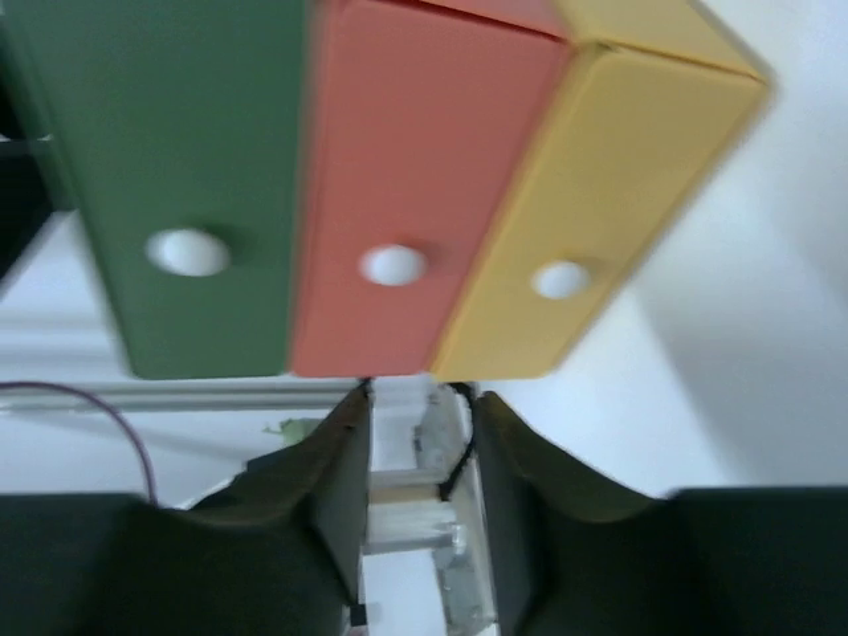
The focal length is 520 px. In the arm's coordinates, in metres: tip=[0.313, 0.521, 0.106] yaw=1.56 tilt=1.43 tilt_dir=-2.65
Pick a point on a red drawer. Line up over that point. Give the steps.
Red drawer: pixel (433, 92)
Where the gripper would land: (736, 402)
Offset right in the picture ≈ 0.014 m (measured parallel to the ground, though from here the point appears left of the landing spot)
Offset up in the picture ≈ 0.089 m
Picture right, in the arm's axes = (cos(yaw), sin(yaw)) = (cos(1.56), sin(1.56)) = (0.011, 1.000)
Picture up, in the arm's axes = (-sin(yaw), cos(yaw)) = (-1.000, 0.011)
Move = offset right · picture right + offset up · picture up = 0.014 · (0.011, 1.000) + 0.089 · (-1.000, 0.011) = (-0.089, 0.015) m
Goal = tip + move = (0.313, 0.521) + (-0.089, 0.015) = (0.224, 0.536) m
Length of the move = √((-0.089)² + 0.015²) = 0.090 m
Lined up already (within 0.02 m)? 0.090 ≥ 0.02, so no
